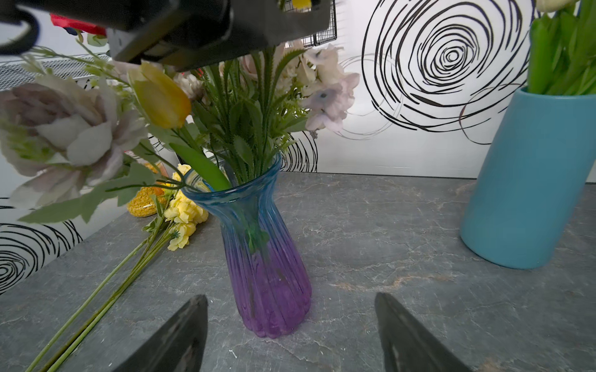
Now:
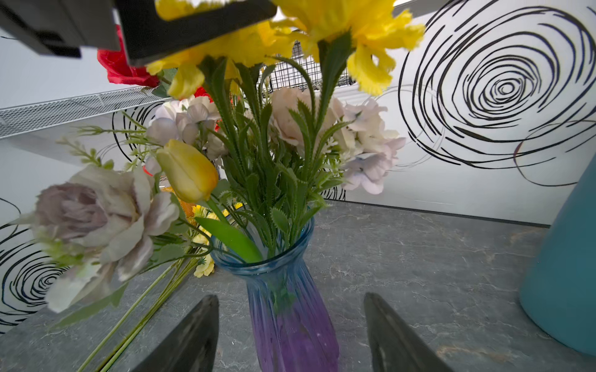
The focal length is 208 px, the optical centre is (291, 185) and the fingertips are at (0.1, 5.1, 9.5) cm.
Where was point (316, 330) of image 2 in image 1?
[291, 275]
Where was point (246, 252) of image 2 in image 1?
[216, 180]
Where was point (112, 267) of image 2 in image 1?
[81, 176]
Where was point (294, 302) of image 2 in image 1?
[268, 242]
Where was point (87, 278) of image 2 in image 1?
[54, 181]
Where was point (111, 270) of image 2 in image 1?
[81, 179]
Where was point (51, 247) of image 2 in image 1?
[14, 135]
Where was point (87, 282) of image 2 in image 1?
[54, 183]
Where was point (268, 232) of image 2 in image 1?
[236, 167]
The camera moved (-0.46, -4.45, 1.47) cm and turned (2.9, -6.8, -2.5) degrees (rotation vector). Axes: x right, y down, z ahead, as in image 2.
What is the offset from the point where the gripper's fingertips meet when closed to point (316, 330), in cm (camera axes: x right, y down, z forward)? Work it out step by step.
Same point in image 1: (291, 275)
Lens distortion: small, but non-square pixels can throw off triangulation
Estimated depth ≈ 22.8 cm
Right of the camera ≈ 2.8 cm
Down from the camera ≈ 14.9 cm
From the fingertips = (right, down, depth) − fingertips = (2.8, 14.9, 22.8) − (0.1, 5.1, 9.5) = (2.7, 9.8, 13.3) cm
Would closing now pinch that exact spot? no
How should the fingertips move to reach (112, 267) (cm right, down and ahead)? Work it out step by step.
Same point in image 1: (81, 176)
Lens distortion: small
Without the rotation = (81, 176) rotated by (-2.9, 6.8, 2.5) degrees = (126, 179)
Shift in y = 179 − 267 = -88 px
Pixels from centre = 179 − 185 = -6 px
Depth = (focal length × move down − pixels from centre × move ahead) / shift = (208 × (-4.45) − (-6) × 1.47) / (-88) = (-925.6 − (-8.82)) / (-88) = -916.78 / (-88) = 10.4 cm
Right of the camera ≈ -9.0 cm
Down from the camera ≈ 3.8 cm
From the fingertips = (right, down, depth) − fingertips = (-9.0, 3.8, 10.4) − (0.1, 5.1, 9.5) = (-9.1, -1.3, 0.9) cm
Would closing now pinch that exact spot? no
